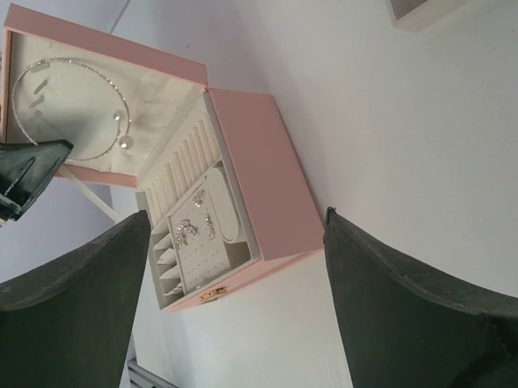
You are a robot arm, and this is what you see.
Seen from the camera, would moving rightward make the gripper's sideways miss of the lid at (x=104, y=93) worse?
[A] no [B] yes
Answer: B
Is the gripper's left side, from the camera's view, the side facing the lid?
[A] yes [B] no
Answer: A
